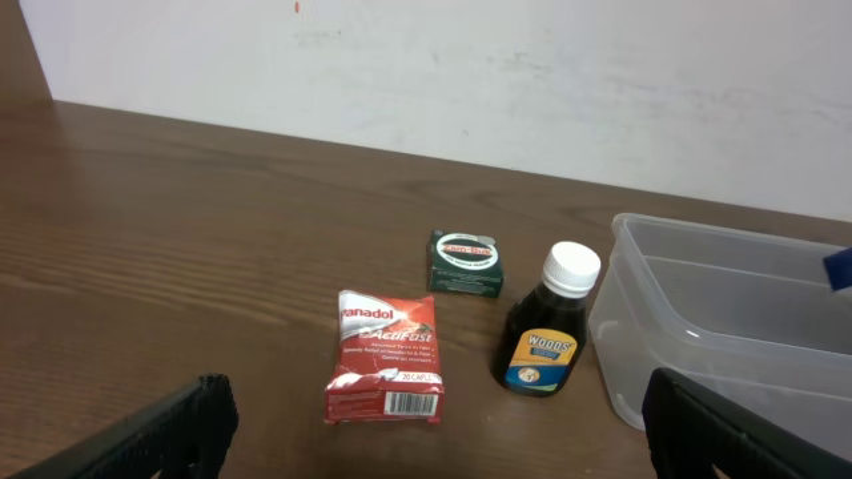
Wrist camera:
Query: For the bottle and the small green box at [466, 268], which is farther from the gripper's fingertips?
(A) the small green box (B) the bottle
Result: A
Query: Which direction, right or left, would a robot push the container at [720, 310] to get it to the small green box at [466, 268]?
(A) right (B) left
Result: B
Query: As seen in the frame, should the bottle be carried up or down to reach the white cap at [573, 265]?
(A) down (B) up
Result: B
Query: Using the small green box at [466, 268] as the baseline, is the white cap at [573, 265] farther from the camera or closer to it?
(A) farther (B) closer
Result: B
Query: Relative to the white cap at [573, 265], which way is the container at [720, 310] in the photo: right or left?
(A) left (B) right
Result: B
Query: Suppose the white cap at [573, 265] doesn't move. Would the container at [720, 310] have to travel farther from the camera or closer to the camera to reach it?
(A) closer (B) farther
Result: A
